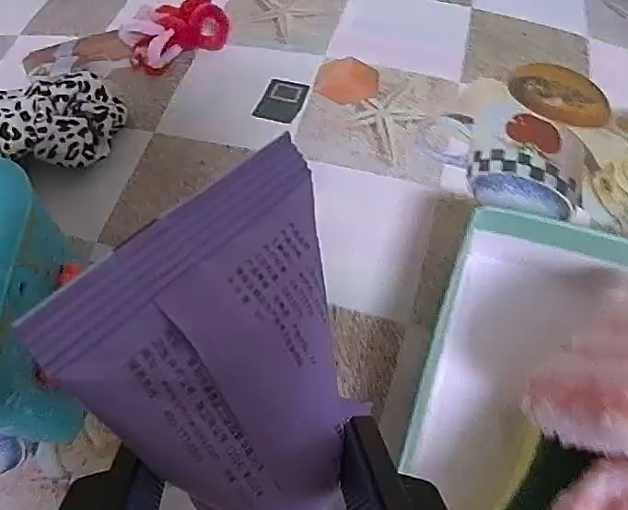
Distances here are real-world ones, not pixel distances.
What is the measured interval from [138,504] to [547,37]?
0.286 metres

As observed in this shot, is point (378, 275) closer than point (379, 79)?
Yes

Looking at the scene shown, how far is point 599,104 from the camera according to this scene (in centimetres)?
24.5

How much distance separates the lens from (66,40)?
296mm

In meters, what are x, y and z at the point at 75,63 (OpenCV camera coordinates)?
(-0.131, -0.109, 0.285)

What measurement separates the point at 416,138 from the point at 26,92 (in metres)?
0.185

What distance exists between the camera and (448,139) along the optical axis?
24.0 centimetres

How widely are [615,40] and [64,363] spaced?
313 mm

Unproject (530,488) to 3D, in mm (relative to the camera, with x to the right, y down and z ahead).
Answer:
(64, 66, 145)

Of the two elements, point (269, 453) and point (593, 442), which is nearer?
point (269, 453)

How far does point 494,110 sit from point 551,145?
3.0 cm

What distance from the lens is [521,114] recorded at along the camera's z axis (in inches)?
9.61

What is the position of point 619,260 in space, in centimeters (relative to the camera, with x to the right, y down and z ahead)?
(11.3, 0.1, 18.7)

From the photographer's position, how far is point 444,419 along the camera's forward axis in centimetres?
18.4

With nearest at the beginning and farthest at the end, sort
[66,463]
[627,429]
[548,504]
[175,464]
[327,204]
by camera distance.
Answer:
[175,464] → [627,429] → [548,504] → [66,463] → [327,204]

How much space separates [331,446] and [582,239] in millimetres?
126

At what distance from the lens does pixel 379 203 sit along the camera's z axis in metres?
0.227

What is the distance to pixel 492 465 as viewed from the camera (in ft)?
0.575

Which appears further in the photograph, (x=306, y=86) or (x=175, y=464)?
(x=306, y=86)

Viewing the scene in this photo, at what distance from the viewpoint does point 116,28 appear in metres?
0.296

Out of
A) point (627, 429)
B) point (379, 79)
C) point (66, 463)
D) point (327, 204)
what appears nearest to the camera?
point (627, 429)

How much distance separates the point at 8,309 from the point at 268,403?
0.282 feet

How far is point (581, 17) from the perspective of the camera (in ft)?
0.904
